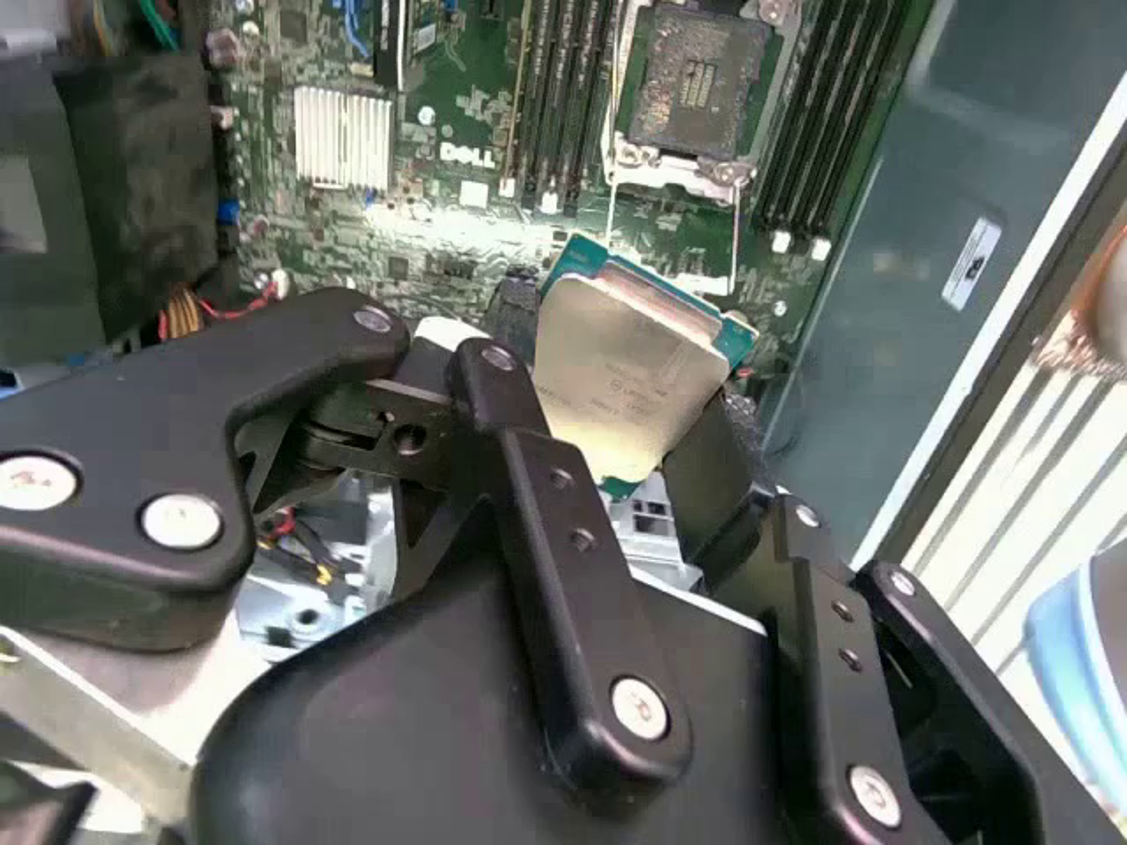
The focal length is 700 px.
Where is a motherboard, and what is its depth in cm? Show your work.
Position in the image: (419, 148)
Endpoints: (220, 188), (860, 188)
Size in pixels = 860 - 220 = 640 px
Real size ≈ 32.2 cm
Depth = focal length · real size / size in pixels = 700 · 32.2 / 640 = 35.2 cm
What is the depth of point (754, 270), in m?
0.371
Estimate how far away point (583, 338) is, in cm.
14.0
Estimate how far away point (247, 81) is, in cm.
32.4
